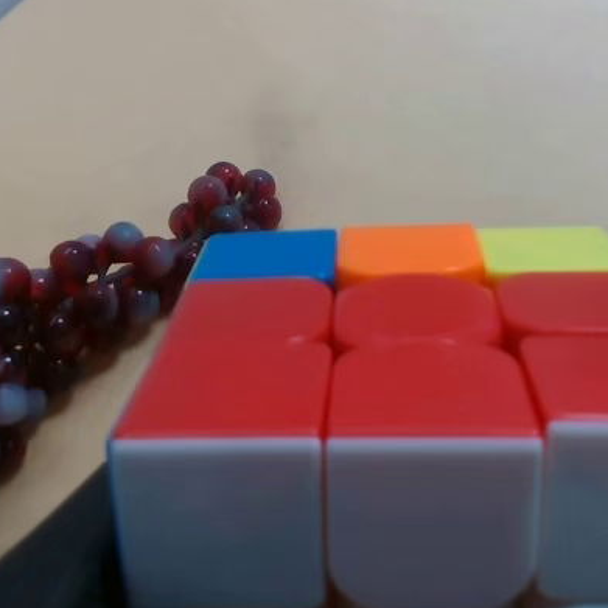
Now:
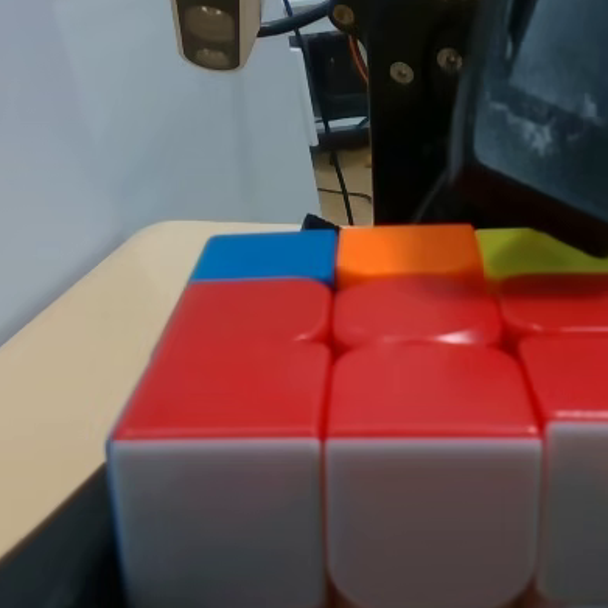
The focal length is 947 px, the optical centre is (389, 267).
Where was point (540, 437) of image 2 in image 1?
moved
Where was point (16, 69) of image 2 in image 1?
out of view
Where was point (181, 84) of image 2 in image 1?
out of view
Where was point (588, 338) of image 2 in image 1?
moved
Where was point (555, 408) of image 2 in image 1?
moved
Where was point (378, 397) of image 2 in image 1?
moved
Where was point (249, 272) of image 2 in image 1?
moved
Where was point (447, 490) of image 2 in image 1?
moved
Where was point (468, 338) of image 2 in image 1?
moved
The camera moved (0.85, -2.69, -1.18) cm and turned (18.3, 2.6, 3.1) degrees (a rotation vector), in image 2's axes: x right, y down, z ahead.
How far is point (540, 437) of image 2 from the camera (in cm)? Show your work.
In image 1: it moved, so can't triangulate
Depth by eye ≈ 8.0 cm
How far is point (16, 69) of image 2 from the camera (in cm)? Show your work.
In image 1: out of view, so can't triangulate
Depth by eye ≈ 73.4 cm
